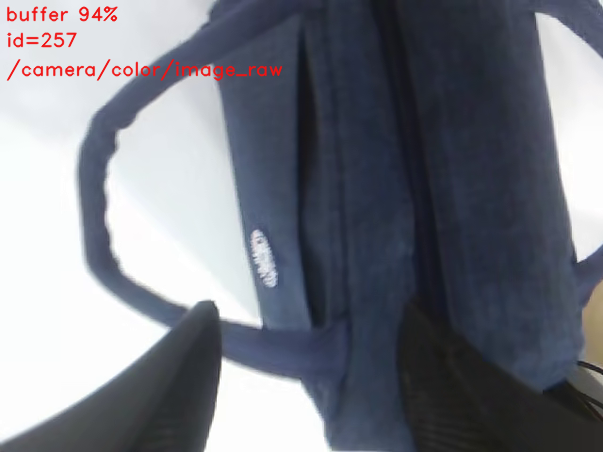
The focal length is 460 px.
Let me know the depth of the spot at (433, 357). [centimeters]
9
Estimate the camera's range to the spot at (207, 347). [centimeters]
10
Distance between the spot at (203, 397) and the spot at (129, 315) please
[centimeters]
24
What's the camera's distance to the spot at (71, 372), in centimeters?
32
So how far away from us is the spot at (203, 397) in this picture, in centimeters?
10
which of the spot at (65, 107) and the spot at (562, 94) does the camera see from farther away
spot at (562, 94)
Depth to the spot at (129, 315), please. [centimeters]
32
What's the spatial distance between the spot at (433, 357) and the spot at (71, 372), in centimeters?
30
